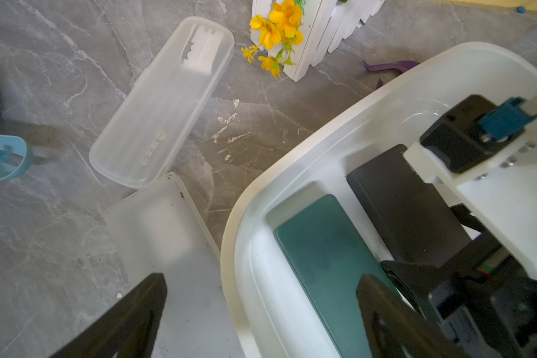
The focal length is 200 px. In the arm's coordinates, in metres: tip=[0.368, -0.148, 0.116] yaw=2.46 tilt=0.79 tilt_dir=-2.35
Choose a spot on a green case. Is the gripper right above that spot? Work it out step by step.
Green case: at (330, 257)
Spot straight below the gripper: (247, 263)
Error right in the picture ≈ 0.074 m
Error up in the picture ≈ 0.005 m
Picture right, in the arm's axes = (cos(yaw), sin(yaw)) = (cos(2.46), sin(2.46)) = (-0.777, 0.630)
Picture up, in the arm's axes = (-sin(yaw), cos(yaw)) = (-0.630, -0.777)
Move = error right * picture right + error up * picture up = 0.074 * (-0.777, 0.630) + 0.005 * (-0.630, -0.777) = (-0.061, 0.043) m
Target = tip + move = (0.368, -0.148) + (-0.061, 0.043) = (0.307, -0.105) m
Length of the move = sqrt((-0.061)^2 + 0.043^2) = 0.075 m
Lined up (within 0.02 m)? 0.075 >= 0.02, so no
